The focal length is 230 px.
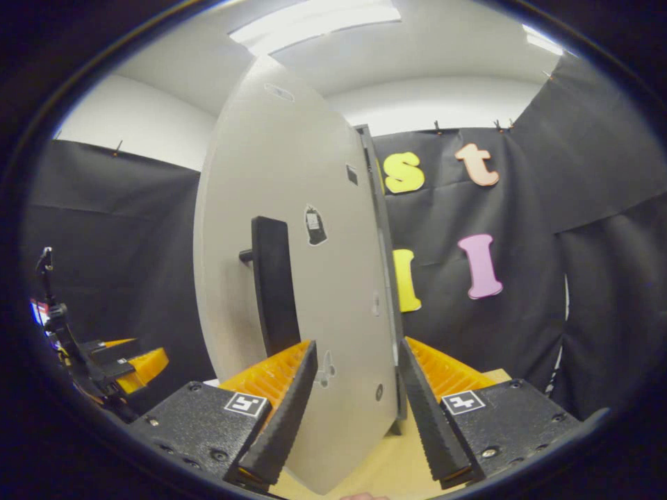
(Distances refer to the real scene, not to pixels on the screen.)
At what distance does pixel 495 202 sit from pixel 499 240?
99 millimetres

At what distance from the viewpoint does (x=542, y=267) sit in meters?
0.327

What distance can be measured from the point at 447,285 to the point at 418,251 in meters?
0.100

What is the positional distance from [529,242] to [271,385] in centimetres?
53.3

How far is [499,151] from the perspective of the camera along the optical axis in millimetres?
389

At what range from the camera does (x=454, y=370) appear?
8.1 centimetres

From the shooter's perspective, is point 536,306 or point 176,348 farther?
point 176,348

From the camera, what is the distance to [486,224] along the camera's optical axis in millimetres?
389

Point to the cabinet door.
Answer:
(330,292)

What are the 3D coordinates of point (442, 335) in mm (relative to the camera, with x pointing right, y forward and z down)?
(223, 392, 203)

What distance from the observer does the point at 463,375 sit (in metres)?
0.075

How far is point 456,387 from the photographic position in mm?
70

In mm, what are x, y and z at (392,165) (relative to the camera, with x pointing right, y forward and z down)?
(135, 474, -225)

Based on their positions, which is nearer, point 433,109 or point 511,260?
point 511,260

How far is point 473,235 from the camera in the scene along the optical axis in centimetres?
39.8

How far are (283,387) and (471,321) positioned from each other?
43.7 cm

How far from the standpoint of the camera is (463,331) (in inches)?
14.94
